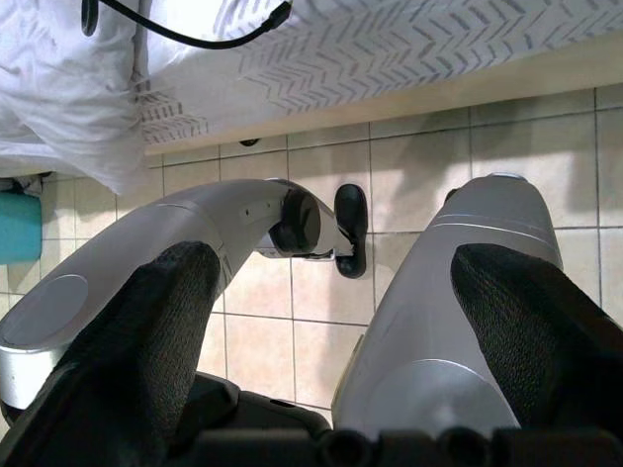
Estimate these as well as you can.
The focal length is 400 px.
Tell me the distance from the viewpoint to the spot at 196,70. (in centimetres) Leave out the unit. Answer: 44.1
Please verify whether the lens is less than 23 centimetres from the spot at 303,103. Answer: no
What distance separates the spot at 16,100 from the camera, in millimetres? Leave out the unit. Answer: 486
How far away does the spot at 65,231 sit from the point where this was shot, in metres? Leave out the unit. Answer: 1.166
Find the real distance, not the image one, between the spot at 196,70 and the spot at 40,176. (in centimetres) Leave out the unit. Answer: 101.4
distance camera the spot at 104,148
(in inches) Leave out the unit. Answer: 21.5
